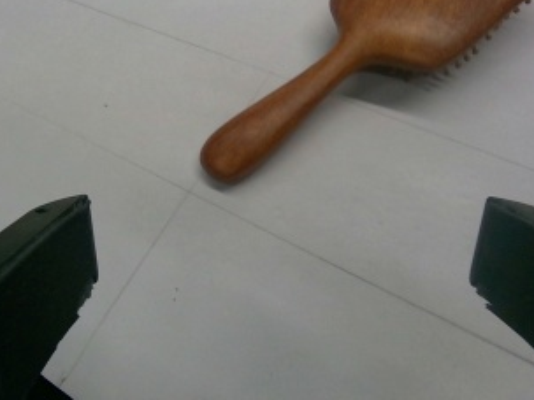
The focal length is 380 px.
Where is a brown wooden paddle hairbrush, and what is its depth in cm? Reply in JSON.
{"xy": [411, 21], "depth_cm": 19.6}
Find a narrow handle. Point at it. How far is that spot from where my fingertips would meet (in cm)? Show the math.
Where the fingertips would meet: pixel (277, 211), depth ~ 11.2 cm
Narrow handle: pixel (248, 137), depth ~ 19.7 cm
Ahead = object depth - fingertip depth = 19.7 - 11.2 = 8.5 cm
Right of the fingertips ~ -0.8 cm
Down from the fingertips ~ -3.3 cm
Straight-line distance = sqrt(ahead**2 + right**2 + down**2) = sqrt(8.5**2 + (-0.8)**2 + (-3.3)**2) = 9.2 cm
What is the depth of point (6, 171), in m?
0.223
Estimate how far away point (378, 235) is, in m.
0.188
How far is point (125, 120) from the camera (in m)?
0.232
